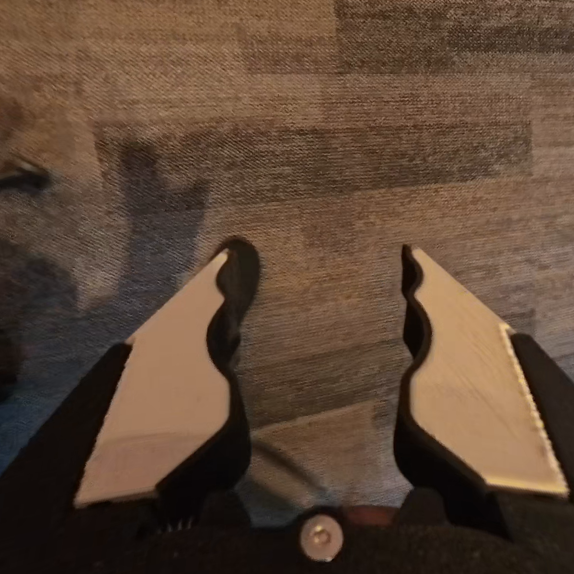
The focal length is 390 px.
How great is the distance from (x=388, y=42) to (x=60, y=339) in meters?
0.92

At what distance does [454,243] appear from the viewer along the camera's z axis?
0.93 meters

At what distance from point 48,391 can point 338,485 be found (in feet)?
2.22

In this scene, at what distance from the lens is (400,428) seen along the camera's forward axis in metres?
0.07

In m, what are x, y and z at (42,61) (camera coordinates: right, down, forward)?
(-0.422, -0.398, 0.737)

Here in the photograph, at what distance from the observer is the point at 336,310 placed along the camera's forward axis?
0.89m

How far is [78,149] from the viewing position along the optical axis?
0.76m

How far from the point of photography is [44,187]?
76.1cm

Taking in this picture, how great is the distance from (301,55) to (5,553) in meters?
0.92

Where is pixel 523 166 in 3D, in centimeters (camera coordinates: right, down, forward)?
(61.8, -31.0, 93.6)

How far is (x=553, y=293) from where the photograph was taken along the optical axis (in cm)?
100.1

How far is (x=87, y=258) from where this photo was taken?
0.79 m

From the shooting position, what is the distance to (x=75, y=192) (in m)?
0.77

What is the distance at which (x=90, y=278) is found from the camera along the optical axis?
0.79 m

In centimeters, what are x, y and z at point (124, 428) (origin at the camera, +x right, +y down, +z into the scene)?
(-2.9, 2.6, 7.4)

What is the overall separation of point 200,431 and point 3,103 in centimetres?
88.3
